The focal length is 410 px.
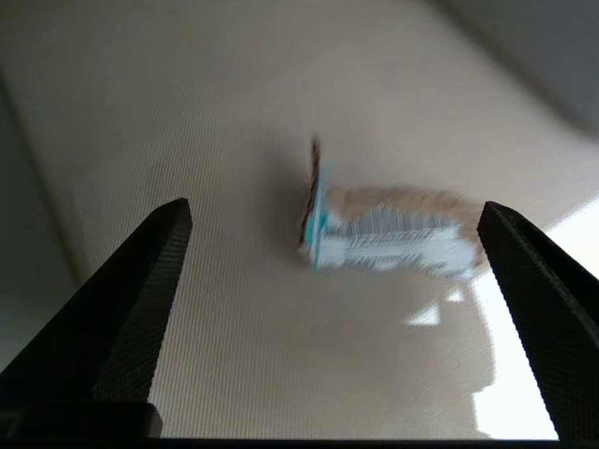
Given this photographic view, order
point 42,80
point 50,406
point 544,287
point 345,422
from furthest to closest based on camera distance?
point 42,80
point 345,422
point 544,287
point 50,406

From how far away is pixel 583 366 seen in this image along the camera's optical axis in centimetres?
7.6

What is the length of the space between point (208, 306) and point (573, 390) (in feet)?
0.490

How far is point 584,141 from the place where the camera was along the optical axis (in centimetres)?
22.0

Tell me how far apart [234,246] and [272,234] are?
0.065 feet

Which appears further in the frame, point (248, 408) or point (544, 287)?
point (248, 408)

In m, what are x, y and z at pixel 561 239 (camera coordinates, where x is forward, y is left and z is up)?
(0.200, -0.131, -0.008)

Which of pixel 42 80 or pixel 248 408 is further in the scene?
pixel 42 80

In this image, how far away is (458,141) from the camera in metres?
0.223

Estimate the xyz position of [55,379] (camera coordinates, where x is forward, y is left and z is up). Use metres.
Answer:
(0.064, 0.039, -0.025)

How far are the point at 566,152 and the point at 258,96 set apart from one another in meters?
0.174

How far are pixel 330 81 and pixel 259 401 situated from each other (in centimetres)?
18.1

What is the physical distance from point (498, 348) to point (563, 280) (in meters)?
0.106

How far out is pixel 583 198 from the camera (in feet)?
0.681

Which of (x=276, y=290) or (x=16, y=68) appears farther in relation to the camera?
(x=16, y=68)

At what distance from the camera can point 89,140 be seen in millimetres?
230

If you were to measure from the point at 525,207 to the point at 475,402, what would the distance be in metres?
0.100

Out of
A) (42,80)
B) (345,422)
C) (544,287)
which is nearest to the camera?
(544,287)

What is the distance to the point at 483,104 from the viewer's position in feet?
0.756

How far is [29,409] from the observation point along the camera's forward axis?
0.060 meters

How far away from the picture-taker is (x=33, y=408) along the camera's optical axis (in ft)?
0.196

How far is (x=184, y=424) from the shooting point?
0.563 ft

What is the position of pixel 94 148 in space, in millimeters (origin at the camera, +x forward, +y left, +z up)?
(228, 116, 43)
